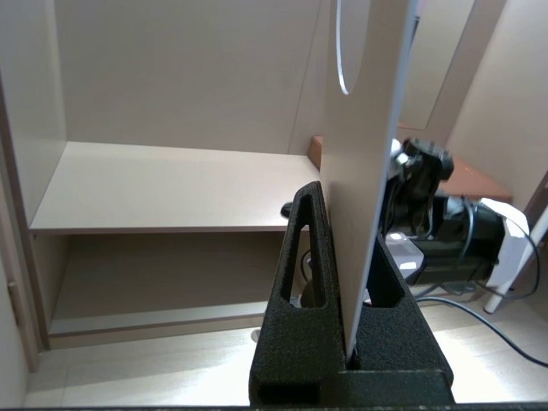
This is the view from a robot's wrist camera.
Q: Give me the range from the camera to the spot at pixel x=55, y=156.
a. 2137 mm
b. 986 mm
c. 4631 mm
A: b.
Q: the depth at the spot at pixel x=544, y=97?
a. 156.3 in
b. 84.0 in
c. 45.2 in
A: c.
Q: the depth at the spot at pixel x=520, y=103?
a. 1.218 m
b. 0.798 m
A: a.
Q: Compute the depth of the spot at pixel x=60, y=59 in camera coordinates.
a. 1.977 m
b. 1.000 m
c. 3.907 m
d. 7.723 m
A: b.
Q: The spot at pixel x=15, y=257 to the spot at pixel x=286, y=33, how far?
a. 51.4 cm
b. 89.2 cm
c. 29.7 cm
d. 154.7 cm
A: b.
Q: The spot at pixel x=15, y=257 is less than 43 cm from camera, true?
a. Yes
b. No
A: b.
